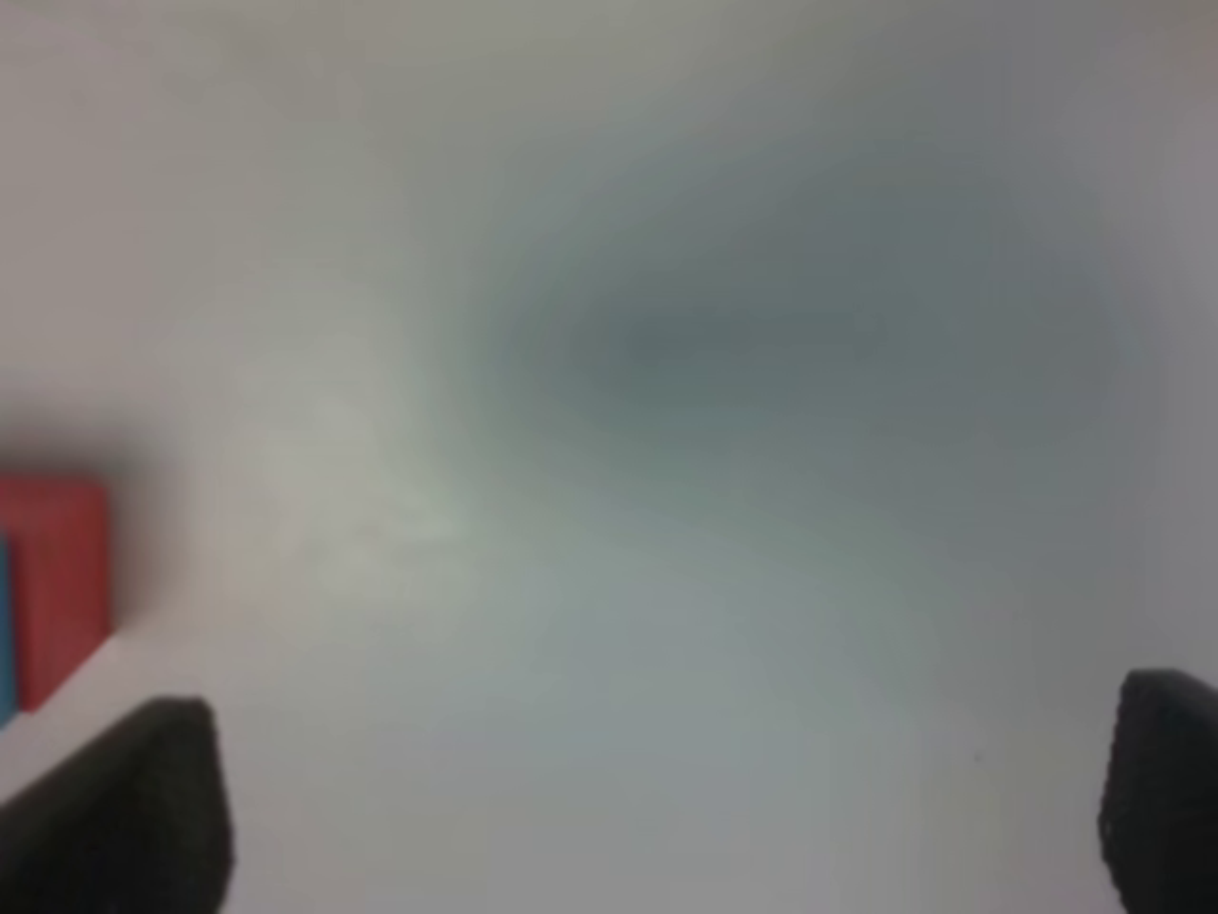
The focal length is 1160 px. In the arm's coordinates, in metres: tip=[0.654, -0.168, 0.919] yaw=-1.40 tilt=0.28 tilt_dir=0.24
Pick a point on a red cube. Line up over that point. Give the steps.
Red cube: pixel (56, 574)
Going straight down, the gripper lands at: (614, 510)
Gap right in the image ≈ -0.114 m
Gap up in the image ≈ -0.009 m
Image right, in the arm's axes = (cos(yaw), sin(yaw)) = (cos(-1.40), sin(-1.40)) = (0.170, -0.985)
Image up, in the arm's axes = (-sin(yaw), cos(yaw)) = (0.985, 0.170)
Move = gap right · image right + gap up · image up = -0.114 · (0.170, -0.985) + (-0.009) · (0.985, 0.170) = (-0.028, 0.111) m
New position = tip + move = (0.654, -0.168) + (-0.028, 0.111) = (0.626, -0.057) m
Length of the move = √((-0.028)² + 0.111²) = 0.114 m
Lined up before the move (within 0.02 m)? 0.114 ≥ 0.02, so no
